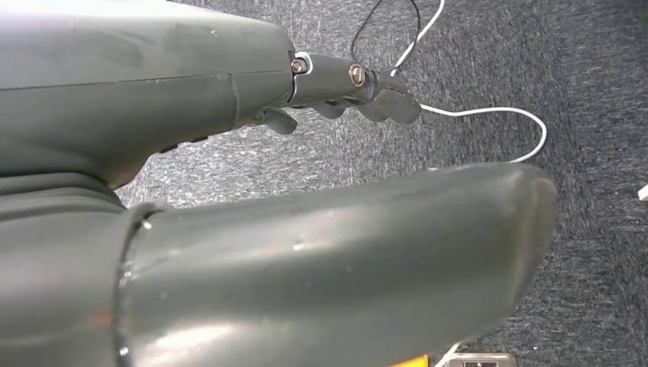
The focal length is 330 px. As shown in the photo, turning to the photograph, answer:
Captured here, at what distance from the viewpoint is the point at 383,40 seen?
0.604 metres

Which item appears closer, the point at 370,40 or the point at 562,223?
the point at 562,223

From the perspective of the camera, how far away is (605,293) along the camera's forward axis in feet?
1.390

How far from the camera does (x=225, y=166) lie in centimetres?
63.5

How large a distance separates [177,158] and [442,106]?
0.517 meters

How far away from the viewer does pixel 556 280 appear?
17.28 inches

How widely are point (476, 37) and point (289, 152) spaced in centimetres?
37.4

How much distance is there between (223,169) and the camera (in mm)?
633

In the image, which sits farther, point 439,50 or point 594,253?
point 439,50

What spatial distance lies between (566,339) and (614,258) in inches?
4.89

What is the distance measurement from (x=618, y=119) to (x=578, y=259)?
21.0 cm

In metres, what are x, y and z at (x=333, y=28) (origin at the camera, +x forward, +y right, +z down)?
(0.641, 0.017, -0.297)

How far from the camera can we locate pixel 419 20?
0.589m

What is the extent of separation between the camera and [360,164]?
0.559 meters

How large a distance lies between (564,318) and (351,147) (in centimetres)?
38.6

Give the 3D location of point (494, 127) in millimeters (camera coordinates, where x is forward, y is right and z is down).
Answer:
(510, 264, -83)

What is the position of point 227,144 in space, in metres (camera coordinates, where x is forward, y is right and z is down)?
(0.645, -0.191, -0.070)

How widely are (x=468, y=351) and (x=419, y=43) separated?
1.616 feet

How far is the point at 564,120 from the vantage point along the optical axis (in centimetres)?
48.3

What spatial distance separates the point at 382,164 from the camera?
1.799 ft
